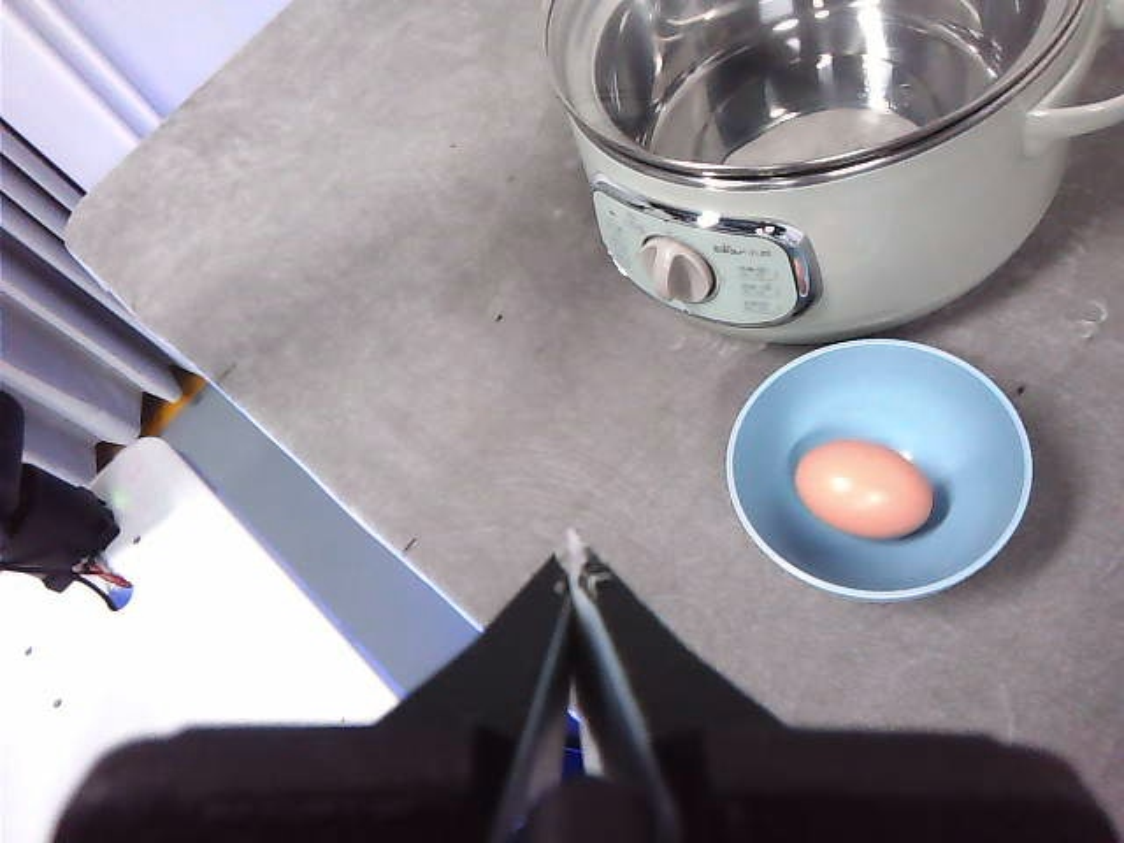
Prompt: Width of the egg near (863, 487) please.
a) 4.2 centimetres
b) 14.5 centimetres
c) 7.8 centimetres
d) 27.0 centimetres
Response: a) 4.2 centimetres

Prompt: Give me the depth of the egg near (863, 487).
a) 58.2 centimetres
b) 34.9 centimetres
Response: b) 34.9 centimetres

